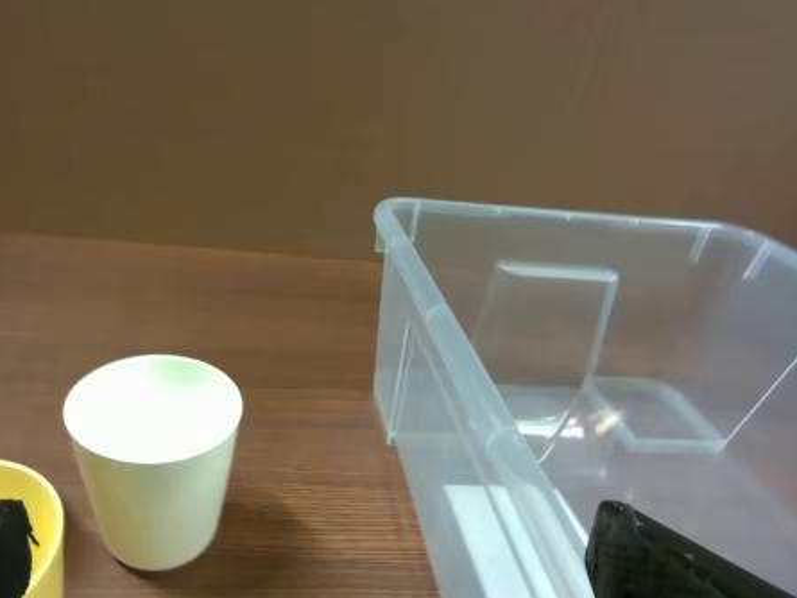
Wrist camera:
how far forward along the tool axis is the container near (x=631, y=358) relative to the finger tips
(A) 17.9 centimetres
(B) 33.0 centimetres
(B) 33.0 centimetres
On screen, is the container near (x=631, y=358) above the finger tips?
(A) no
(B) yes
(B) yes
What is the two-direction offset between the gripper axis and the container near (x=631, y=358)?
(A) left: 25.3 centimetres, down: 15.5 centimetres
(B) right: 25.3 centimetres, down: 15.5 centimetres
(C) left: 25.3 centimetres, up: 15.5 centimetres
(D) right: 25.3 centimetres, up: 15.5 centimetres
(B) right: 25.3 centimetres, down: 15.5 centimetres
